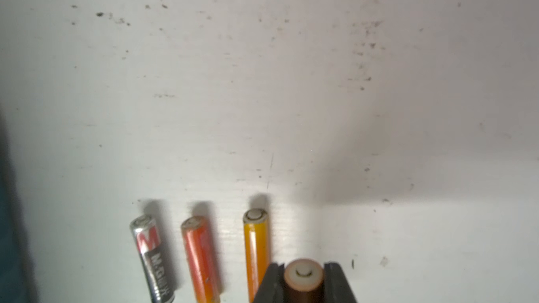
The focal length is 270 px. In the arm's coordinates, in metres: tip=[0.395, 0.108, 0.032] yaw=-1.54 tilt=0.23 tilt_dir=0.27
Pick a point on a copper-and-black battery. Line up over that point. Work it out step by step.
Copper-and-black battery: pixel (302, 297)
Spot straight below the gripper: (297, 279)
Gap right in the picture ≈ 0.002 m
Gap up in the picture ≈ 0.007 m (measured in the arm's xy plane; from this camera angle, the point appears below the landing spot)
Picture right, in the arm's axes = (cos(yaw), sin(yaw)) = (cos(-1.54), sin(-1.54)) = (0.031, -1.000)
Picture up, in the arm's axes = (-sin(yaw), cos(yaw)) = (1.000, 0.031)
Move = gap right · picture right + gap up · picture up = 0.002 · (0.031, -1.000) + 0.007 · (1.000, 0.031) = (0.007, -0.002) m
Goal = tip + move = (0.395, 0.108) + (0.007, -0.002) = (0.402, 0.106) m
Distance to move = √(0.007² + (-0.002)²) = 0.007 m
Lined up to begin with (within 0.02 m)? 0.007 < 0.02, so yes
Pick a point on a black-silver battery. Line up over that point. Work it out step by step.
Black-silver battery: pixel (153, 260)
Spot straight below the gripper: (297, 279)
Gap right in the picture ≈ -0.065 m
Gap up in the picture ≈ -0.011 m (measured in the arm's xy plane; from this camera angle, the point appears above the landing spot)
Picture right, in the arm's axes = (cos(yaw), sin(yaw)) = (cos(-1.54), sin(-1.54)) = (0.031, -1.000)
Picture up, in the arm's axes = (-sin(yaw), cos(yaw)) = (1.000, 0.031)
Move = gap right · picture right + gap up · picture up = -0.065 · (0.031, -1.000) + (-0.011) · (1.000, 0.031) = (-0.013, 0.065) m
Goal = tip + move = (0.395, 0.108) + (-0.013, 0.065) = (0.382, 0.173) m
Distance to move = √((-0.013)² + 0.065²) = 0.066 m
Lined up to begin with (within 0.02 m)? 0.066 ≥ 0.02, so no
